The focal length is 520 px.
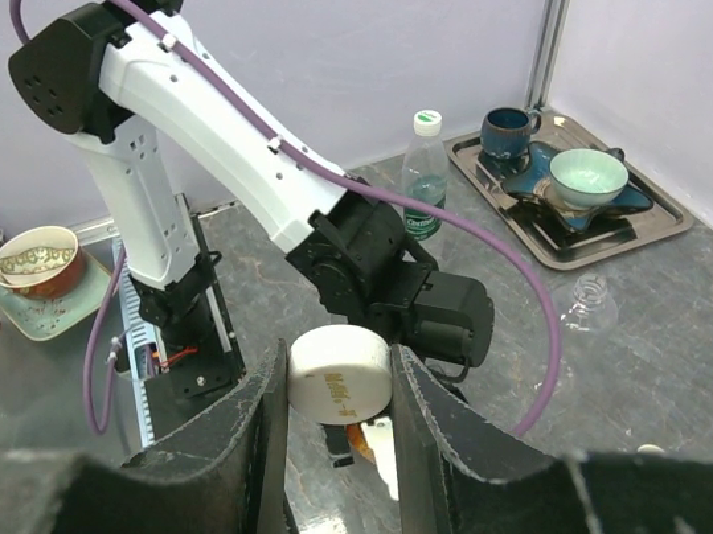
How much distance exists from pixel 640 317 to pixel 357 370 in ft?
2.14

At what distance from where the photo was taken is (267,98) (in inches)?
33.54

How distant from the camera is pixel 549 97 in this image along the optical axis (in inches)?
41.35

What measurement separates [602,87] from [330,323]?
0.65 m

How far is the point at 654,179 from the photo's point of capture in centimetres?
85.6

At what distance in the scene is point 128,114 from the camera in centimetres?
41.3

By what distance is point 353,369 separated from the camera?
0.13m

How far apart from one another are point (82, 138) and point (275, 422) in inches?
15.68

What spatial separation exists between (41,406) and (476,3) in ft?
2.94

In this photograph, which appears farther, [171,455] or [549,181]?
[549,181]

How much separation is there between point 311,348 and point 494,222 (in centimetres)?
71.7

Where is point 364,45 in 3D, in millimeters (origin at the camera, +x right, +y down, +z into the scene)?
(13, -363, 857)

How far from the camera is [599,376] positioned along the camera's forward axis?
2.010ft

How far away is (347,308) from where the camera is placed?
398mm

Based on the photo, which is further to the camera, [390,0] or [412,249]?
[390,0]

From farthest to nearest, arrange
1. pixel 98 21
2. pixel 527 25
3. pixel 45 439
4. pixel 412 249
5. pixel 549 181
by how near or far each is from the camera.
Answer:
pixel 527 25 → pixel 549 181 → pixel 45 439 → pixel 412 249 → pixel 98 21

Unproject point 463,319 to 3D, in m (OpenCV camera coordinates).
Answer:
(0.077, 0.038, 0.373)

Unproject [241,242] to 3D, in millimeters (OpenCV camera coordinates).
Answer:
(-180, -38, 810)

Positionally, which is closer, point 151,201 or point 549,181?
point 151,201

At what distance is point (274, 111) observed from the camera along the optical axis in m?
0.87

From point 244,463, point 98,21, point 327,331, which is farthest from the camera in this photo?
point 98,21

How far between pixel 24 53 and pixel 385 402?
0.37 m

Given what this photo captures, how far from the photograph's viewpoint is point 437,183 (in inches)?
25.32
